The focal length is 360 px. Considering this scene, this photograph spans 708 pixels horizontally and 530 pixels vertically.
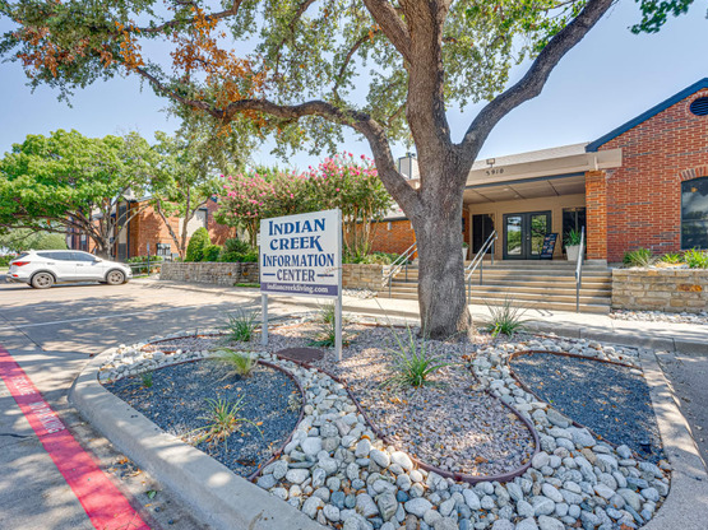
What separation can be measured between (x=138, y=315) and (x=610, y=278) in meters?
11.3

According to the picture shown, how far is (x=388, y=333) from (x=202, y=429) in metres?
3.02

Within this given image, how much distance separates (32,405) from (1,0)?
630cm

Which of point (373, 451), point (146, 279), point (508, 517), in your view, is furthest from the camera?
point (146, 279)

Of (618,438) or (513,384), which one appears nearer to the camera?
(618,438)

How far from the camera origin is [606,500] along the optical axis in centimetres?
206

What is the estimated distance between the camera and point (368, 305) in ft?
30.5

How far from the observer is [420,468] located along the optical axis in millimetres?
2216

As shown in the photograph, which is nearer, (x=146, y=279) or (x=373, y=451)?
(x=373, y=451)

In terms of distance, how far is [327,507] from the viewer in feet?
6.22

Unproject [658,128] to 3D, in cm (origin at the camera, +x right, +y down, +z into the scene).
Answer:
(888, -402, 1116)

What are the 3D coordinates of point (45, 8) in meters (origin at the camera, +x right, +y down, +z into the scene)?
(-4.89, -4.06, 5.47)

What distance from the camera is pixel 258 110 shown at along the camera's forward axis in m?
6.55

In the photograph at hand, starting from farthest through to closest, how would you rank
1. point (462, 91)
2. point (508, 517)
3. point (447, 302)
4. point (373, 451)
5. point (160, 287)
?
point (160, 287) > point (462, 91) > point (447, 302) > point (373, 451) > point (508, 517)

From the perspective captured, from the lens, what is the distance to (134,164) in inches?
812

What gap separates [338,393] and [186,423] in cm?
123

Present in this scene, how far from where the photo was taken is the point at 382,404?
9.64 ft

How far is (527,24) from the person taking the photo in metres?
6.76

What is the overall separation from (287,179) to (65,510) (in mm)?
13005

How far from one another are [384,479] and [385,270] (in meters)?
9.69

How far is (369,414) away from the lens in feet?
9.13

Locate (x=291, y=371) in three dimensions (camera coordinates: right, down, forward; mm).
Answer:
(-641, 1077, 3641)

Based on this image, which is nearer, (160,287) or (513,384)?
(513,384)
